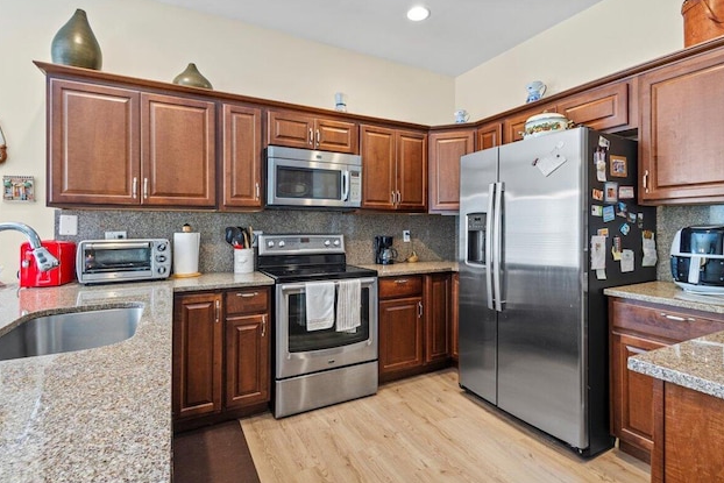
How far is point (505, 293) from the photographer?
2.43 m

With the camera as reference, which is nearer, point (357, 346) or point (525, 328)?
point (525, 328)

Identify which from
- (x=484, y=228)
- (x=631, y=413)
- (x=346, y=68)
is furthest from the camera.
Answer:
(x=346, y=68)

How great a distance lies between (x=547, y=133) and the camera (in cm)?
237

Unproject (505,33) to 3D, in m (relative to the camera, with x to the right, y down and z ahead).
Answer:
(1.18, -1.71, 3.08)

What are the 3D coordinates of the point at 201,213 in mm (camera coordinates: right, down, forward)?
(-1190, -209, 2820)

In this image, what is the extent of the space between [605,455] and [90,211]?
3.44 metres

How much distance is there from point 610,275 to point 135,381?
2.29m

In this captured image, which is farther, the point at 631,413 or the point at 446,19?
the point at 446,19

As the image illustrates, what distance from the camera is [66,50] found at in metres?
2.19

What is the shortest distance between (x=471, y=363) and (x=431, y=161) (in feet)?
5.71

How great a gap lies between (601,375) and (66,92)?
3.43 metres

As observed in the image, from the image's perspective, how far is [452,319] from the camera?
3.22m

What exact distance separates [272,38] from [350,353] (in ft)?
8.40

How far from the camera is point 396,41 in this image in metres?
3.23

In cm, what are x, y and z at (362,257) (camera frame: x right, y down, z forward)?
(1, 15, 344)

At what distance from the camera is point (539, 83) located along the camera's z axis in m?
2.90

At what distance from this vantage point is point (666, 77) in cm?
207

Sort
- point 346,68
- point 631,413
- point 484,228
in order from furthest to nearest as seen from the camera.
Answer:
point 346,68
point 484,228
point 631,413

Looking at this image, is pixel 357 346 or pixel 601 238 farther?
pixel 357 346

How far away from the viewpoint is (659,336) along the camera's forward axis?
6.16 ft

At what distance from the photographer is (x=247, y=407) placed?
8.18 feet

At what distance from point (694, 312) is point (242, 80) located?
3.21 meters
